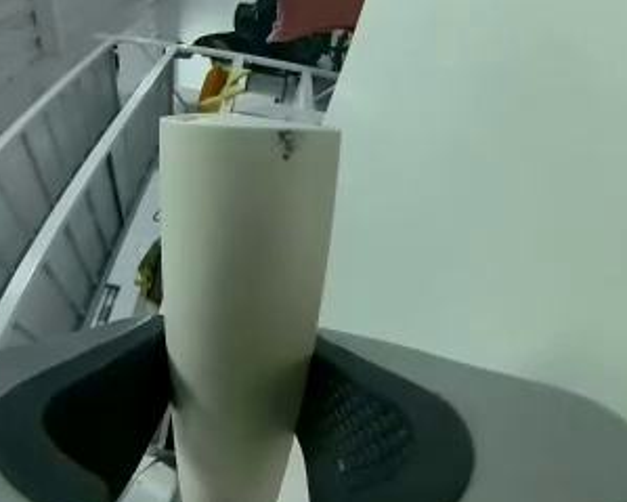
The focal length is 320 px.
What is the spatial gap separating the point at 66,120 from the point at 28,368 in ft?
5.555

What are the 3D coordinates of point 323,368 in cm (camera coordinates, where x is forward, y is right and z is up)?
(8.9, 0.3, -3.2)

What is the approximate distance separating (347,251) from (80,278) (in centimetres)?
110.7

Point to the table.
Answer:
(573, 150)

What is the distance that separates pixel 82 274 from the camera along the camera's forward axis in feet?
3.358

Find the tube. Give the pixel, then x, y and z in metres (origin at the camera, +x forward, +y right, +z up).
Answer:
[246,299], at (0.074, -0.015, -0.011)

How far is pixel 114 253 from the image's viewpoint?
128.9cm

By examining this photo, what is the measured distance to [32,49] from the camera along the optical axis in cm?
153.5

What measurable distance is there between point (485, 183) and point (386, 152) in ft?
0.456

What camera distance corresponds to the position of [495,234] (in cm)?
17.0

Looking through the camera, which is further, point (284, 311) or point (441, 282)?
point (441, 282)

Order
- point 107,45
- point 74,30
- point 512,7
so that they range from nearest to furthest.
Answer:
point 512,7
point 107,45
point 74,30

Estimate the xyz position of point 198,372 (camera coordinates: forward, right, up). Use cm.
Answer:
(8.4, -3.0, -3.4)

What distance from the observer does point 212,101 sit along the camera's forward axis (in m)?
1.252

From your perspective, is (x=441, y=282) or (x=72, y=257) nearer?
(x=441, y=282)

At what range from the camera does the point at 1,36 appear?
3.839ft

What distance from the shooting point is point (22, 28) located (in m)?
1.324

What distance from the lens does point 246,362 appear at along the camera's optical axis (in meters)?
0.082

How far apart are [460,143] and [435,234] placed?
0.205 ft
